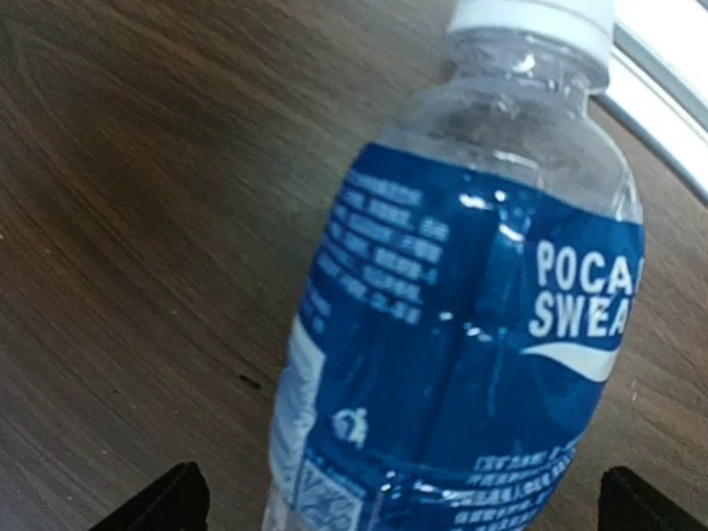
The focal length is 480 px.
depth of the table near (x=71, y=181)
In cm, please. Number only. 14.3
What's the distance between the table near (x=71, y=181) and pixel (x=244, y=160) (cm)? Number only. 6.8
How far away does pixel (x=238, y=457) sit from the point where this was shot (cm)? Number only. 15.3
Give the depth of pixel (x=154, y=94) relative to the camera. In cm, please. Number only. 13.0
in the picture how much farther away pixel (x=158, y=305) is than pixel (x=329, y=117)
In cm, please. Number only. 2.5
Estimate depth: pixel (x=584, y=177). In cm, please. Number only. 6.3
